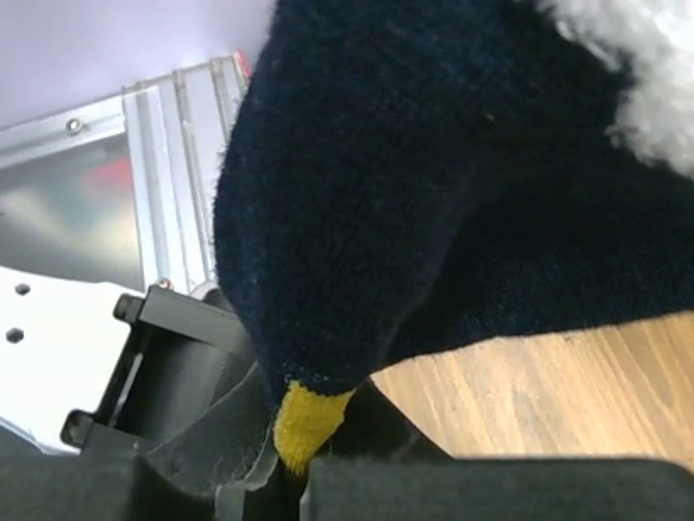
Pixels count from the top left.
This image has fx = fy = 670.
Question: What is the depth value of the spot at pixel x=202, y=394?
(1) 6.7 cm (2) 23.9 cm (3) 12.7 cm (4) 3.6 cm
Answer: (2) 23.9 cm

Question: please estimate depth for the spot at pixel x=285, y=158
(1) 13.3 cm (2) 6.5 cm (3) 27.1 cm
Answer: (2) 6.5 cm

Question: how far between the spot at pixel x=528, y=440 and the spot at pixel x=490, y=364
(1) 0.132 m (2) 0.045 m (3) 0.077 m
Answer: (2) 0.045 m

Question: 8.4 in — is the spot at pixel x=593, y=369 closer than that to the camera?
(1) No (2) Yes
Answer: (1) No

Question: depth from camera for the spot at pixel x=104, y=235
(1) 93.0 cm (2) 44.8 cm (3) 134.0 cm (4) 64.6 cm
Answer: (2) 44.8 cm

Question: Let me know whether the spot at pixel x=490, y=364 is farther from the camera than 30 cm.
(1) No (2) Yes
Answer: (2) Yes

